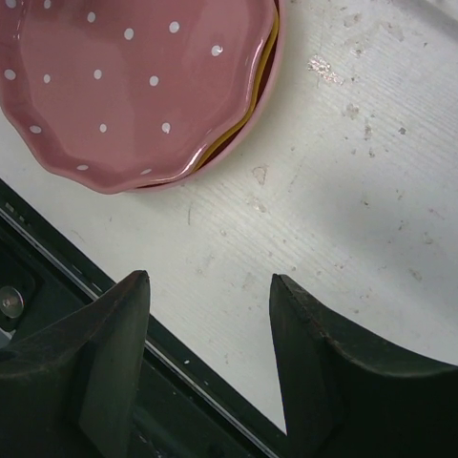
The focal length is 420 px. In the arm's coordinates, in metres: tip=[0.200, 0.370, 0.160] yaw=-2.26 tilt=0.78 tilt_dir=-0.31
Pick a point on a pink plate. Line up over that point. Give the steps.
Pink plate: at (125, 73)
Going straight down, the gripper lands at: (286, 222)
Gap right in the image ~ -0.095 m
Gap up in the image ~ 0.097 m
Image right, in the arm's axes = (cos(yaw), sin(yaw)) = (cos(-2.26), sin(-2.26)) = (-0.636, -0.772)
Image up, in the arm's axes = (-sin(yaw), cos(yaw)) = (0.772, -0.636)
Move = gap right * image right + gap up * image up = -0.095 * (-0.636, -0.772) + 0.097 * (0.772, -0.636) = (0.135, 0.012) m
New position = tip + move = (0.200, 0.370) + (0.135, 0.012) = (0.335, 0.382) m
Distance to move = sqrt(0.135**2 + 0.012**2) = 0.136 m
Already lined up (within 0.02 m)? 0.136 >= 0.02, so no
